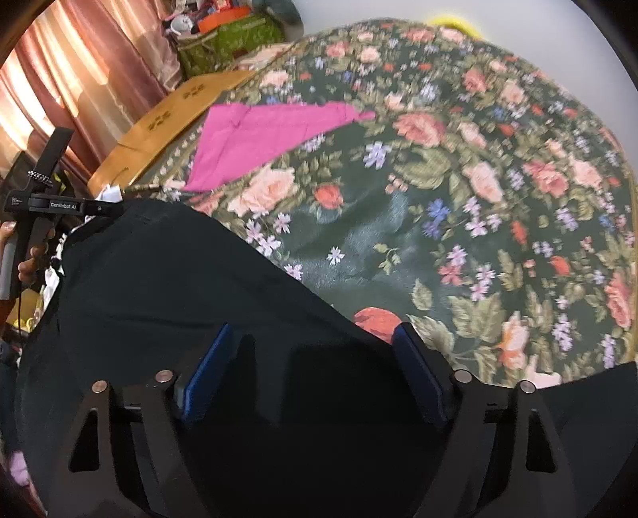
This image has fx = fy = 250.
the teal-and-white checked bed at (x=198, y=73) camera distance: Teal-and-white checked bed not found
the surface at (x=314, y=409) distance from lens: 10.4cm
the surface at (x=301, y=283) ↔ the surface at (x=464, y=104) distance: 35.6cm
